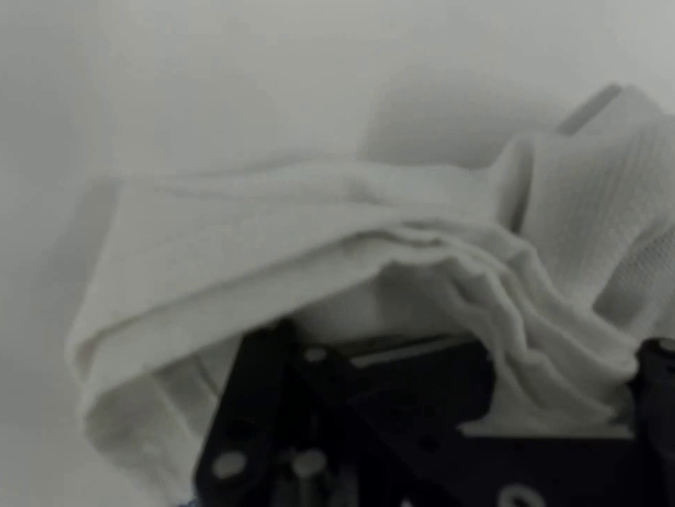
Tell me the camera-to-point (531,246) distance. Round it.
About 14 cm
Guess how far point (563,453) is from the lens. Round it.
About 9 cm
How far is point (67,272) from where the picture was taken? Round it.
About 15 cm
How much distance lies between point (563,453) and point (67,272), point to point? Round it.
About 13 cm
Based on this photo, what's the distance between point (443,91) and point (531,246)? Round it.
About 5 cm
